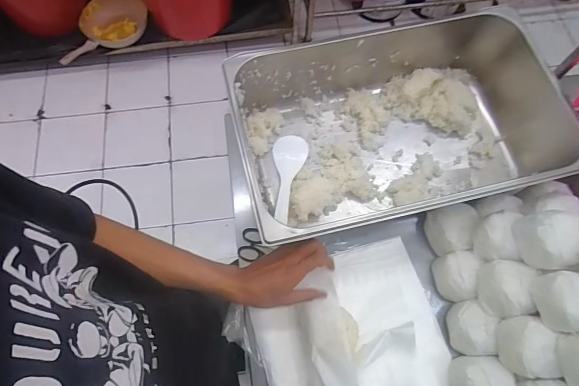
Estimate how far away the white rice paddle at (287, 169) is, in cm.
66.1
